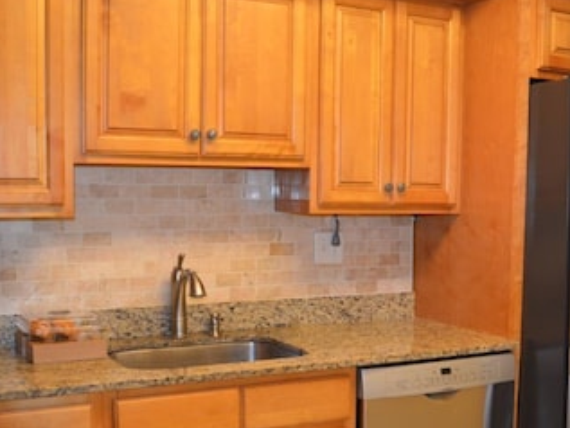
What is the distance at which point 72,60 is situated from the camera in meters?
2.43

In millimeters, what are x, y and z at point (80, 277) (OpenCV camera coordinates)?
(-688, 217, 2757)

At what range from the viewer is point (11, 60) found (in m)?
2.36

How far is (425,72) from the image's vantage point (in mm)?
2932

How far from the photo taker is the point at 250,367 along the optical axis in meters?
2.35

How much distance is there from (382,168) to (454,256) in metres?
0.48

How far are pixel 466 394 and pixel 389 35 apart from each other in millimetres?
1259

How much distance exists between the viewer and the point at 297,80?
2.71 metres

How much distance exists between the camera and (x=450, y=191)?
2.99 m

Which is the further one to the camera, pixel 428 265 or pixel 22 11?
pixel 428 265

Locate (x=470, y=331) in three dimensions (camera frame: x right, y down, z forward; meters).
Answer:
(0.68, 0.43, 2.93)

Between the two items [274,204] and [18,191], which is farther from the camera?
[274,204]

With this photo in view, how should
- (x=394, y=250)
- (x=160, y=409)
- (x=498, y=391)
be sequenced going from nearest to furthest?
(x=160, y=409) → (x=498, y=391) → (x=394, y=250)

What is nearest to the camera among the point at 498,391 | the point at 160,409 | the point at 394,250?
the point at 160,409

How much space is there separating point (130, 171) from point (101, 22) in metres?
0.56

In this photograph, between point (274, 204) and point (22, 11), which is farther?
point (274, 204)

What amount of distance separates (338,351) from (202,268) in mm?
629

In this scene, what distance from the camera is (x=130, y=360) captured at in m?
2.71

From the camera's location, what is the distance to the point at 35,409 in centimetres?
211

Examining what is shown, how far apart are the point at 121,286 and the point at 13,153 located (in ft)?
2.14

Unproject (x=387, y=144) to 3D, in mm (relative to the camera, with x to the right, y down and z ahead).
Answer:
(360, -240, 2873)

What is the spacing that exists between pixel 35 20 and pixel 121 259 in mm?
839

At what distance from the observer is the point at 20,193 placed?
2.38 m
